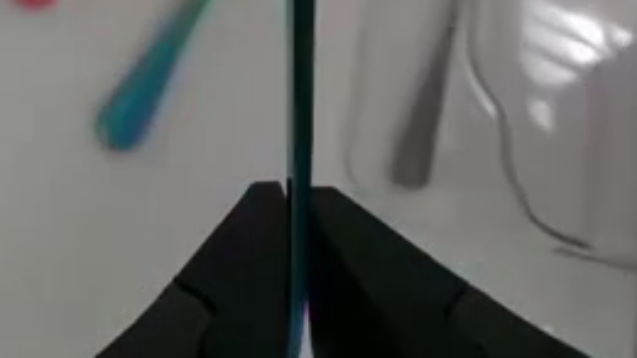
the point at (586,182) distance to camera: 469 millimetres
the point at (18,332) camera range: 296 millimetres
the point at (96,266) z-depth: 314 millimetres
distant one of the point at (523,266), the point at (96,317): the point at (523,266)
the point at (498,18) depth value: 446 millimetres
